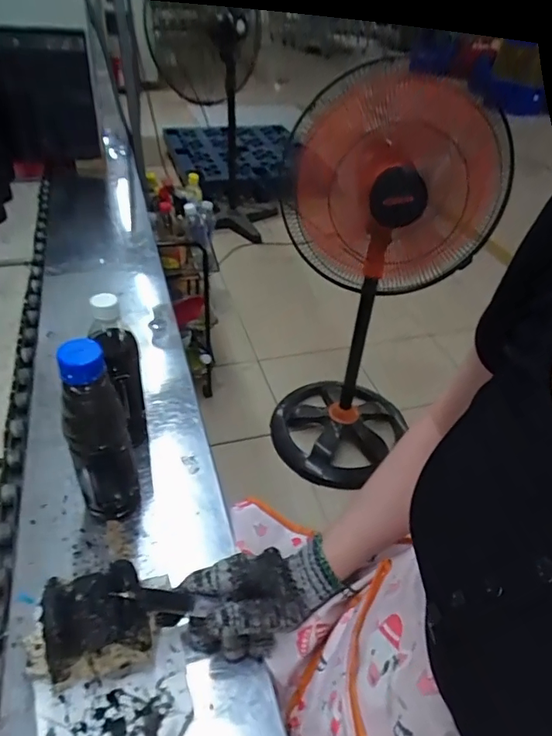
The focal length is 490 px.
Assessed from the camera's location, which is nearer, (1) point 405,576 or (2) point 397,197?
(1) point 405,576

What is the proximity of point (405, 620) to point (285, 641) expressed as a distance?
164mm

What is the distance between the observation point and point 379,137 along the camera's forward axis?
3.605 feet

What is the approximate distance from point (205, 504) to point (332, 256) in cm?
86.2

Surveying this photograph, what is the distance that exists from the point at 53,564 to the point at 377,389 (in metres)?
1.249

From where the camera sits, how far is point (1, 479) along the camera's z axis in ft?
2.065

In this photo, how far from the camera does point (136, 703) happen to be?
429mm

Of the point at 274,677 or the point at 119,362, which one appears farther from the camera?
the point at 119,362

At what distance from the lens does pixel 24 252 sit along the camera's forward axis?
1110 millimetres

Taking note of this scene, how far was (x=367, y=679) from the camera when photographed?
0.349 metres

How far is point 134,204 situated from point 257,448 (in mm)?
827

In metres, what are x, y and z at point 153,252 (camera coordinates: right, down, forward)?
(-0.259, -0.243, 1.045)

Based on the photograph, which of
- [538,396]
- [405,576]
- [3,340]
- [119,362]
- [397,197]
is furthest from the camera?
[397,197]

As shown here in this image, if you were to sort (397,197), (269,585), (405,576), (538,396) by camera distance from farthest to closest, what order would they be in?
(397,197)
(269,585)
(405,576)
(538,396)

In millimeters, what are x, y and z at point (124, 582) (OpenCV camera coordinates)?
(-132, 186, 430)

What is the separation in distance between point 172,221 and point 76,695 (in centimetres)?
120.4

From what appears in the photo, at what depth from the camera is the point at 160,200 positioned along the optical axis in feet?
4.520

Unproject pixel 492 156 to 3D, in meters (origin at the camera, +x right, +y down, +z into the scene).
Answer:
(0.440, -0.430, 1.004)

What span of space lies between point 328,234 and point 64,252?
2.059ft

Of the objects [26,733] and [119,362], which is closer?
[26,733]

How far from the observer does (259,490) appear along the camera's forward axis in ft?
5.228

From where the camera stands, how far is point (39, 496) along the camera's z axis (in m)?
0.575

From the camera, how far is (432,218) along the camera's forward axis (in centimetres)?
103.5
